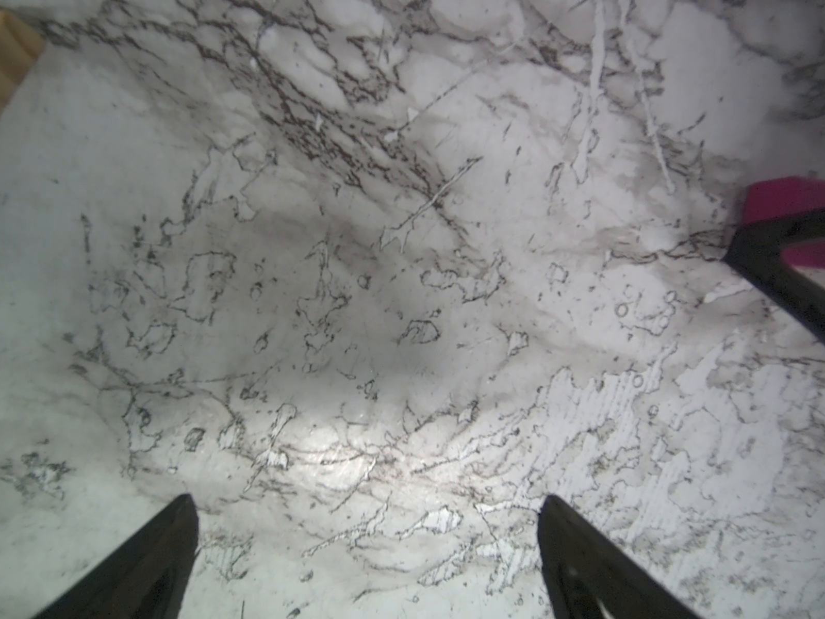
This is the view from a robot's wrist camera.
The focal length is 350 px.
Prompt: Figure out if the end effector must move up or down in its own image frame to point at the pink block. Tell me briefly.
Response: Camera frame says up.

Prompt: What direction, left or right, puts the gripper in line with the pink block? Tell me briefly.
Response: I'm going with right.

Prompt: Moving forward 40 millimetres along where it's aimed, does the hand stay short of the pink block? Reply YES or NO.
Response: YES

